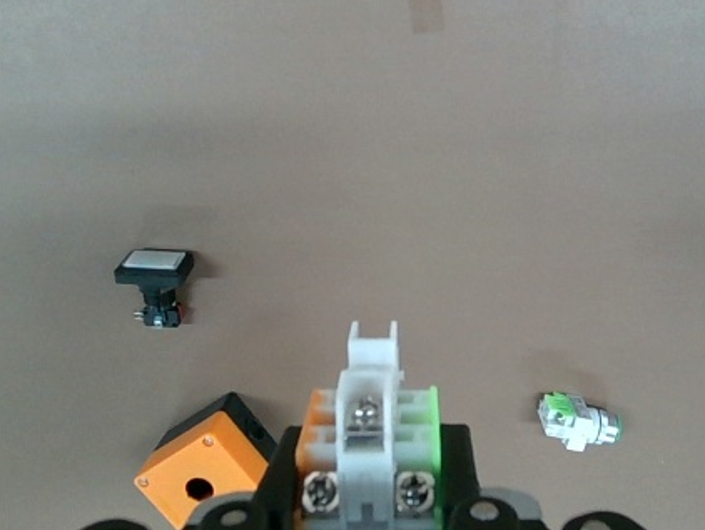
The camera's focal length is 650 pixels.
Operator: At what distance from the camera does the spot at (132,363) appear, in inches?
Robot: 22.4
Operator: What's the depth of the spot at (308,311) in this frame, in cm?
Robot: 53.8
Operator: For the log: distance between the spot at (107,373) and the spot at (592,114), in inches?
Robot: 17.6
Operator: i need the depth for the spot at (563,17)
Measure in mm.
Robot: 442
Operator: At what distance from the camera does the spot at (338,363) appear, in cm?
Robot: 55.2
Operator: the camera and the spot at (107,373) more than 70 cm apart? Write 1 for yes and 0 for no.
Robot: 0
